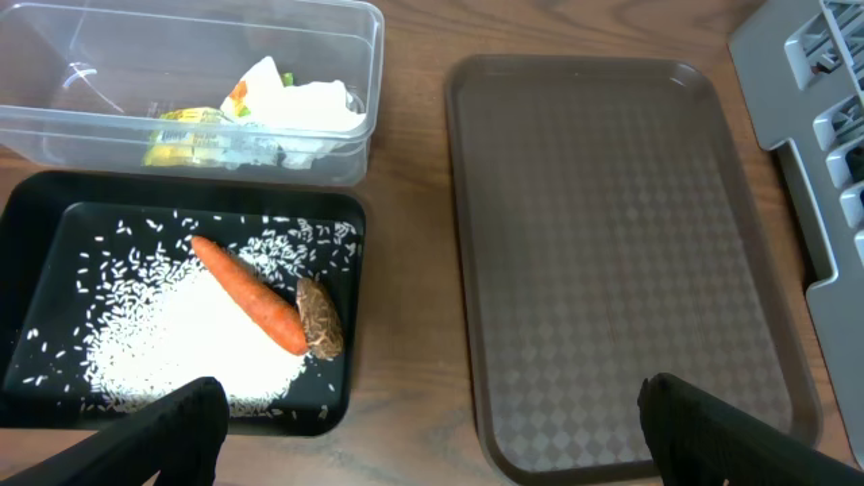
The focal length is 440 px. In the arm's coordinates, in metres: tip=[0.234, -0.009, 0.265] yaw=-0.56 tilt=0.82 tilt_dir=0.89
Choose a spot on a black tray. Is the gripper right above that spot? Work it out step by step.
Black tray: pixel (64, 207)
Going straight down, the gripper lands at: (390, 403)
Offset right in the image ~ -0.285 m
Offset up in the image ~ 0.154 m
Image right, in the arm's axes = (cos(yaw), sin(yaw)) = (cos(-0.56), sin(-0.56)) = (0.847, -0.531)
Image up, in the arm's axes = (-sin(yaw), cos(yaw)) = (0.531, 0.847)
Move = offset right * image right + offset up * image up = -0.285 * (0.847, -0.531) + 0.154 * (0.531, 0.847) = (-0.160, 0.282) m
New position = tip + move = (0.234, -0.009) + (-0.160, 0.282) = (0.074, 0.273) m
Length of the move = sqrt((-0.160)**2 + 0.282**2) = 0.324 m
Lined up (within 0.02 m)? 0.324 >= 0.02, so no
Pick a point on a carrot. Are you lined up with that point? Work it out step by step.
Carrot: pixel (262, 304)
Going straight down, the gripper lands at: (390, 403)
Offset right in the image ~ -0.103 m
Offset up in the image ~ 0.071 m
Image right, in the arm's axes = (cos(yaw), sin(yaw)) = (cos(-0.56), sin(-0.56)) = (0.847, -0.531)
Image up, in the arm's axes = (-sin(yaw), cos(yaw)) = (0.531, 0.847)
Move = offset right * image right + offset up * image up = -0.103 * (0.847, -0.531) + 0.071 * (0.531, 0.847) = (-0.050, 0.115) m
New position = tip + move = (0.234, -0.009) + (-0.050, 0.115) = (0.184, 0.106) m
Length of the move = sqrt((-0.050)**2 + 0.115**2) = 0.125 m
Lined up (within 0.02 m)? 0.125 >= 0.02, so no
